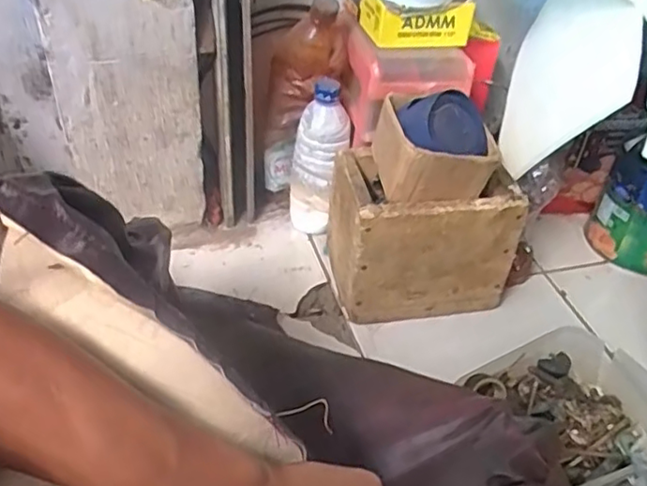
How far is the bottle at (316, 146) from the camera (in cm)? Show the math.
Opposite edges: (337, 80), (300, 231)
True span ≈ 20.7 cm
Span in the image = √((337 - 300)² + (231 - 80)²) = 155 px
Focal length ≈ 620 px
Depth = focal length × true span / span in the image = 620 × 20.7 / 155 = 82.8 cm
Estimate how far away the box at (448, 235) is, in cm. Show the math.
Opposite edges: (404, 95), (404, 320)
True span ≈ 27.2 cm
Span in the image = 320 - 95 = 225 px
Depth = focal length × true span / span in the image = 620 × 27.2 / 225 = 75.0 cm
